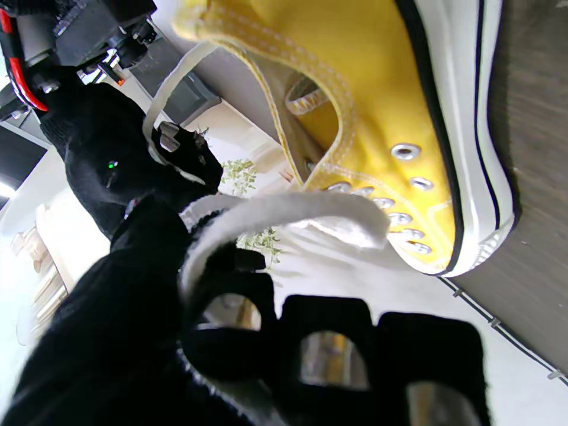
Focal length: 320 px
Q1. Roughly how far is the spot at pixel column 407, row 406 from the spot at pixel column 332, row 46 in the actual scene? Report lengths in centimetres.
A1. ~8.8 cm

Q2. Roughly how far is the shoe at column 385, row 107 from the white shoelace at column 261, row 209 in the actual scene? Report lengths in centimetres.
A2. ~4.9 cm

Q3. Roughly how far is the spot at pixel column 201, row 299 from the spot at pixel column 214, row 236 in the actual scene? Report lengths in centimetres.
A3. ~2.4 cm

Q4. Roughly how far is the spot at pixel column 439, row 68 from the spot at pixel column 273, row 84 in the actual scene? Report lengths in centimetres.
A4. ~5.4 cm

Q5. Guess how far the shoe at column 385, row 107 is from the lens. Report lengths in centimetres.
A5. ~10.1 cm

Q6. In this picture, how far from the camera is the spot at pixel column 439, row 68? Report lengths in centimetres.
A6. ~9.3 cm

